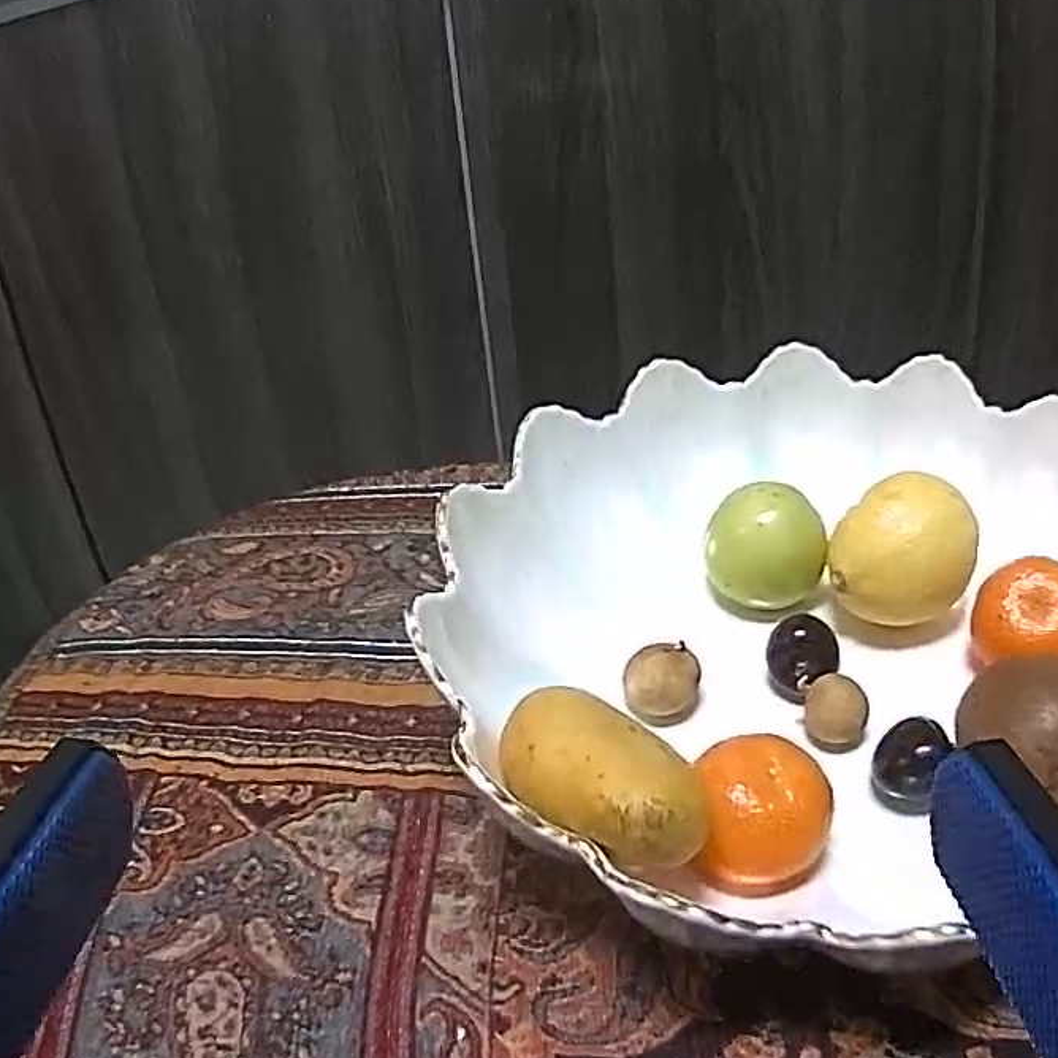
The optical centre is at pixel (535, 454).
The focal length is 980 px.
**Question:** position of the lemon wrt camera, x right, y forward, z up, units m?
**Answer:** (0.131, 0.327, -0.029)

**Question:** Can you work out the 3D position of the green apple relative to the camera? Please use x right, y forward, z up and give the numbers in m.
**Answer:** (0.085, 0.352, -0.029)

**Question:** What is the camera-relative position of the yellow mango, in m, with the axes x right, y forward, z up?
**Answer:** (0.017, 0.234, -0.076)

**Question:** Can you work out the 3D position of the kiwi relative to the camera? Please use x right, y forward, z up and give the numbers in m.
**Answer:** (0.144, 0.241, -0.074)

